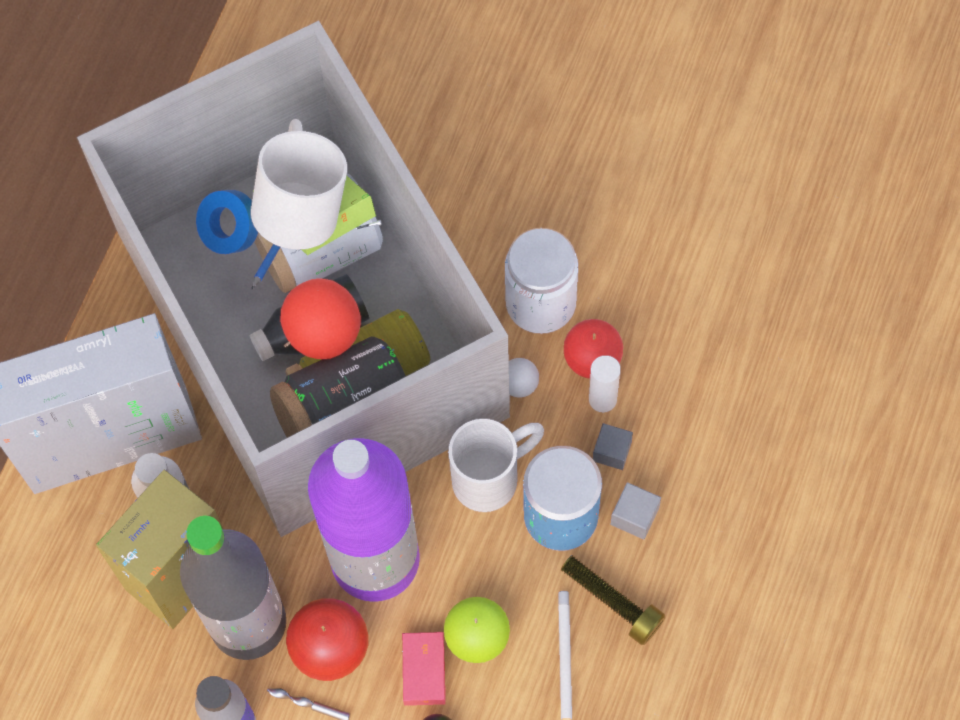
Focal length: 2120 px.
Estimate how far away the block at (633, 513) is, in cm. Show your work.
Actual span ≈ 4.5 cm
Endpoints: (626, 531), (644, 490)
Apparent span = √((644 − 626)² + (531 − 490)²) = 45 px
Depth = focal length × actual span ÷ apparent span = 2120 × 4.5 ÷ 45 = 212.0 cm
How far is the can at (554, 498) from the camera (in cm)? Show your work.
Actual span ≈ 7.1 cm
Endpoints: (524, 498), (599, 498)
Apparent span = 599 − 524 = 75 px
Depth = focal length × actual span ÷ apparent span = 2120 × 7.1 ÷ 75 = 200.7 cm
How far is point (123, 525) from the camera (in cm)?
194.8
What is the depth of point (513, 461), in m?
2.035
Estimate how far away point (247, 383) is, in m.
2.165
